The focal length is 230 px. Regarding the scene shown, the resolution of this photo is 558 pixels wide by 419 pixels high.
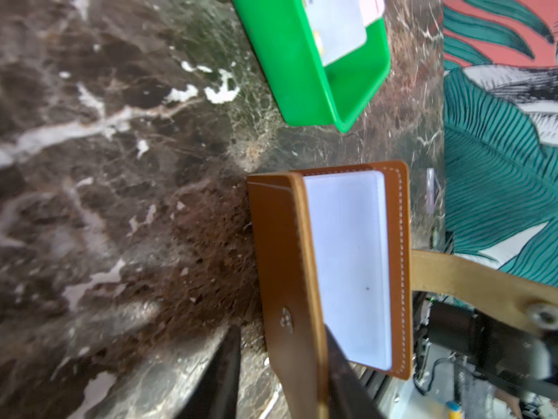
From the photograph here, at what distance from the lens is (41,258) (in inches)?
2.91

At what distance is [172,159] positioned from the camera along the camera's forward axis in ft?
0.332

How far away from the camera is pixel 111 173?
0.086m

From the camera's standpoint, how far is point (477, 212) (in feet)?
1.822

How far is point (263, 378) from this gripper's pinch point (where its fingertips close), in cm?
7.2

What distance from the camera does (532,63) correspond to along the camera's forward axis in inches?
17.77

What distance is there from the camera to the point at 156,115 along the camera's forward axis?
9.6cm

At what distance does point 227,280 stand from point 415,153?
13.86 inches

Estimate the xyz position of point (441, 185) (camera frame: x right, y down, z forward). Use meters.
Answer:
(0.338, -0.048, 0.492)

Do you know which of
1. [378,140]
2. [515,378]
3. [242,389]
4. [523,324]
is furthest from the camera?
[515,378]

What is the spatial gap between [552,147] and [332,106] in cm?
61.1

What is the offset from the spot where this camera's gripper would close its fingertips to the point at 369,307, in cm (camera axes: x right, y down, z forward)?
(4.8, -0.2, 2.6)

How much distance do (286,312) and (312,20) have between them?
13.5 centimetres

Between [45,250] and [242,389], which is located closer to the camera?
[45,250]

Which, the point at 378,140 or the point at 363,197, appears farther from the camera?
the point at 378,140

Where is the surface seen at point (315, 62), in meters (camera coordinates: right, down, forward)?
(0.016, -0.062, 0.105)

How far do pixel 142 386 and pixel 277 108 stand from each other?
14.7cm

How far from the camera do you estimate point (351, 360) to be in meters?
0.131

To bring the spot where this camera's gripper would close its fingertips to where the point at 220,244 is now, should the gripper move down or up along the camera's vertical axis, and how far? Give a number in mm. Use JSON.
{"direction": "up", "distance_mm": 31}

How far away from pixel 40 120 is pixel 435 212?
54.4cm

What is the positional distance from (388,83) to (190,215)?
27.7 centimetres

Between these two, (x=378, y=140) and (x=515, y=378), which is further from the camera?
(x=515, y=378)

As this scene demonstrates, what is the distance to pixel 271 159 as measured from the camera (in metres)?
0.144

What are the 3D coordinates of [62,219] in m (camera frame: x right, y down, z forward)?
(-0.072, 0.003, 0.077)

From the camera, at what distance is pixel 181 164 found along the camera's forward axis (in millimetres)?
105

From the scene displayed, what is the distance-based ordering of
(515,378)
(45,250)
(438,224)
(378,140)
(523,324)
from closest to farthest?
(45,250) → (523,324) → (378,140) → (515,378) → (438,224)

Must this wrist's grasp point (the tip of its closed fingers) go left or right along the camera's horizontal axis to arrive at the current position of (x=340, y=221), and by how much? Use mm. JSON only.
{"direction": "right", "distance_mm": 33}
